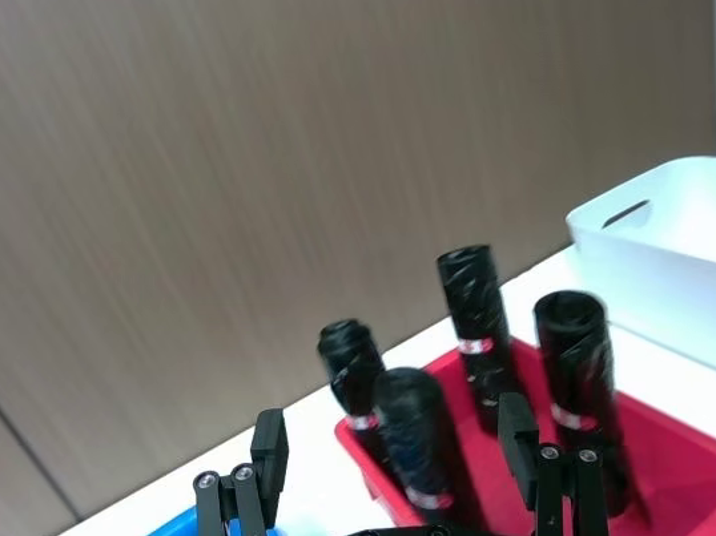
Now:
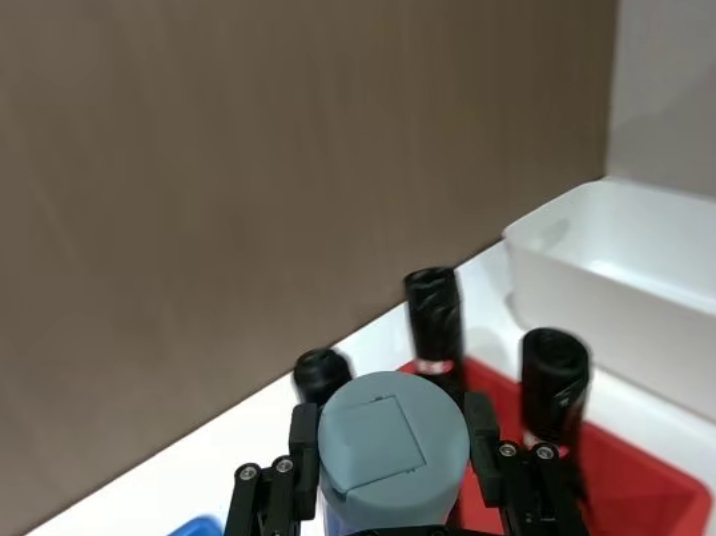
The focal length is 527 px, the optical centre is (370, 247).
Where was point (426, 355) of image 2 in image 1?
[464, 334]
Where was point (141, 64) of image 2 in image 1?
[201, 83]
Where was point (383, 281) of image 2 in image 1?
hidden
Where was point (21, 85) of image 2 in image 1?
[106, 109]
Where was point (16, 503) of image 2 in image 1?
[119, 467]
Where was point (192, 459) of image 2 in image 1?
hidden
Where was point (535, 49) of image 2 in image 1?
[608, 30]
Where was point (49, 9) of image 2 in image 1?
[124, 45]
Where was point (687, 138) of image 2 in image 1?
out of view
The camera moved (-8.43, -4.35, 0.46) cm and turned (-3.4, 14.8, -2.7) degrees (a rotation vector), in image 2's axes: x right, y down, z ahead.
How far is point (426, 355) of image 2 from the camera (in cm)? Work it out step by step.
Match in image 1: (464, 334)
Lens distortion: small
Corrected for the turn = (464, 334) rotated by (3.4, -14.8, 2.7) degrees = (323, 302)
Parallax in x = 323 - 426 = -103 px
Pixels from centre = 323 - 370 = -47 px
Depth = (focal length · move right - pixels from centre · move ahead) / parallax = (527 · (-8.43) - (-47) · 0.46) / (-103) = (-4442.61 - (-21.62)) / (-103) = -4420.99 / (-103) = 42.9 cm
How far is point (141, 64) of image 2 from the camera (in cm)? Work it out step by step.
Match in image 1: (201, 83)
Lens distortion: small
Corrected for the turn = (201, 83) rotated by (3.4, -14.8, 2.7) degrees = (38, 11)
Parallax in x = 38 - 141 = -103 px
Pixels from centre = 38 - 370 = -332 px
Depth = (focal length · move right - pixels from centre · move ahead) / parallax = (527 · (-8.43) - (-332) · 0.46) / (-103) = (-4442.61 - (-152.72)) / (-103) = -4289.89 / (-103) = 41.6 cm
